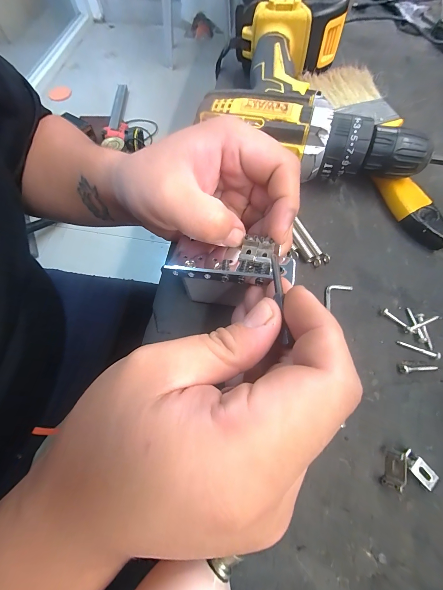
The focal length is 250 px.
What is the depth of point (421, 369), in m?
0.170
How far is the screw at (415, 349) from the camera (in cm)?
17.8
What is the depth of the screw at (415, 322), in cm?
18.5
